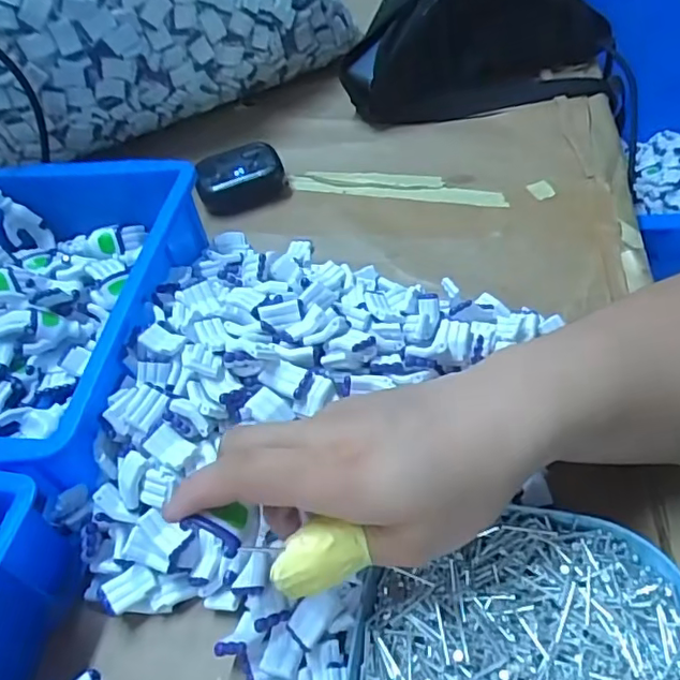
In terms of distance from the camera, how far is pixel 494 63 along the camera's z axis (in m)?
0.561

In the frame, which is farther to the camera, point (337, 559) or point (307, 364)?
point (307, 364)

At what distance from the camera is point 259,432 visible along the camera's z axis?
254 millimetres

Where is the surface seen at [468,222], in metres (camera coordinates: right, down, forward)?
(0.099, -0.091, 0.466)

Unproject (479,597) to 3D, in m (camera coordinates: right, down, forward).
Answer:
(0.061, 0.113, 0.265)

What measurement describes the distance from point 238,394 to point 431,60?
380mm

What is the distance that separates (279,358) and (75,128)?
1.138 ft

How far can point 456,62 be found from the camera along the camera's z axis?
1.802 ft

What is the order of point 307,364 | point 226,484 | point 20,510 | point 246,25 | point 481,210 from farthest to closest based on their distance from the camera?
point 246,25 → point 481,210 → point 307,364 → point 20,510 → point 226,484

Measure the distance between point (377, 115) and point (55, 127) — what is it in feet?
0.932

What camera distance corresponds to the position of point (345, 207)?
49.9 cm

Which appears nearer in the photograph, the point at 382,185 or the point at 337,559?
the point at 337,559

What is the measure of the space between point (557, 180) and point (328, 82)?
277 millimetres

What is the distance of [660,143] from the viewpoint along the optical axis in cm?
91.1

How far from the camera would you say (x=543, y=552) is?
10.77 inches

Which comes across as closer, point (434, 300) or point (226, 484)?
point (226, 484)

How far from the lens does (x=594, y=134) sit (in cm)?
52.1

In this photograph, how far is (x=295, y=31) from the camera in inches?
22.92

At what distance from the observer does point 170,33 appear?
1.628 feet

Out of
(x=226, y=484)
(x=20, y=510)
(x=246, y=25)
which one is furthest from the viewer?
(x=246, y=25)

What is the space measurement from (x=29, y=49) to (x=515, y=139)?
0.403 metres

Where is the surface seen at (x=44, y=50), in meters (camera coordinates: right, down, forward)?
(-0.231, -0.226, 0.472)

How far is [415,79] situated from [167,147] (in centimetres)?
25.4
